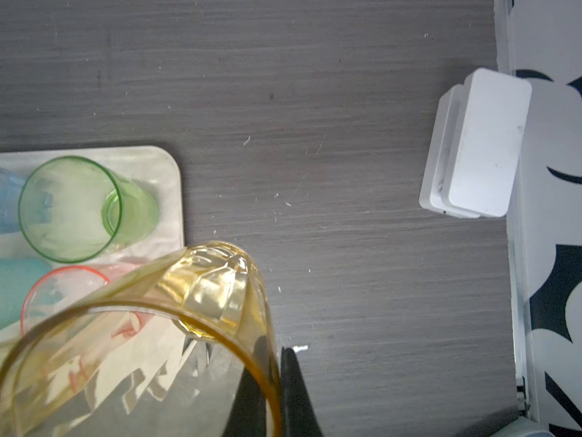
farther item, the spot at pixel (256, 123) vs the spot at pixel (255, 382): The spot at pixel (256, 123).
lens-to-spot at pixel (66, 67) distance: 0.287 meters.
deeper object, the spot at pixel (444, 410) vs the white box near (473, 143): The spot at pixel (444, 410).
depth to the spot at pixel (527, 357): 0.346 meters.
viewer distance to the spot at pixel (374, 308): 0.308 meters.
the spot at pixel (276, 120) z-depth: 0.308 meters.
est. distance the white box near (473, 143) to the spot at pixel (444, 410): 0.303 meters.
